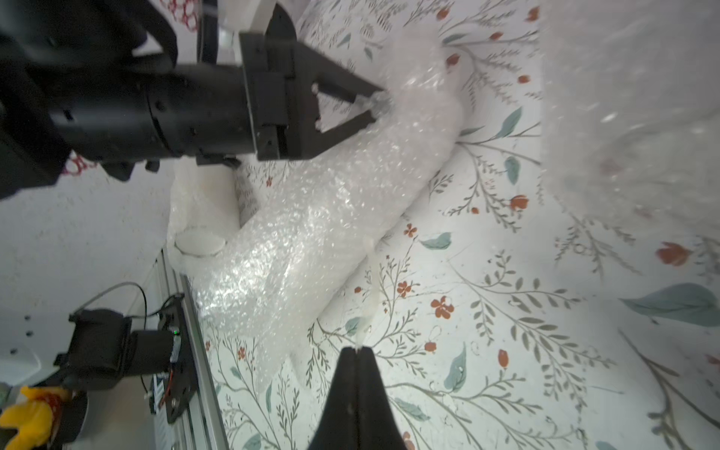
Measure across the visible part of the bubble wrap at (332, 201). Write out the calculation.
True size: about 28.4 cm
Opposite edges: (226, 331), (444, 64)
Size in pixels = sqrt((444 - 226)^2 + (331 - 64)^2) = 345 px
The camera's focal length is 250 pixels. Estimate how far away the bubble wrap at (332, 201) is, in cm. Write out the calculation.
Distance = focal length * true size / size in pixels = 250 * 28.4 / 345 = 20.6 cm
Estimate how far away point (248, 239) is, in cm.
21.8
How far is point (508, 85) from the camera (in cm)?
22.3
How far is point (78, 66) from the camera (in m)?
0.13
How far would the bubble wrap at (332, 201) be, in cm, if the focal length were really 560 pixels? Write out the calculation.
Distance = focal length * true size / size in pixels = 560 * 28.4 / 345 = 46.1 cm
